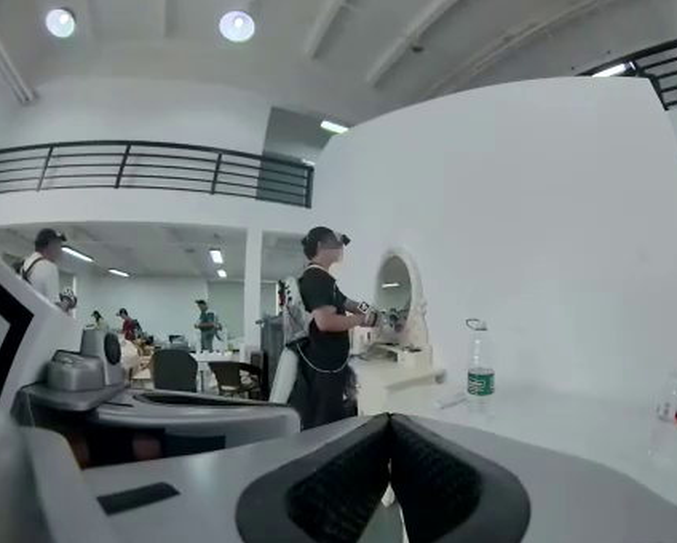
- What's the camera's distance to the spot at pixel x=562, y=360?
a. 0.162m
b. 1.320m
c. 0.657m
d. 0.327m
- c.
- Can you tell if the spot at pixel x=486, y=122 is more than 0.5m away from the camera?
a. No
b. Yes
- b.
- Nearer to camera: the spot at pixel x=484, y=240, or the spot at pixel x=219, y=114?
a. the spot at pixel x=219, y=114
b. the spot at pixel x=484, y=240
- b.
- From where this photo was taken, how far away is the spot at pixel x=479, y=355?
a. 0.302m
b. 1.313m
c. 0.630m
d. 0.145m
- c.
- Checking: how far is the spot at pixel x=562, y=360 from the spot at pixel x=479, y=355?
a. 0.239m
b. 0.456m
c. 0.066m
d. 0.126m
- b.
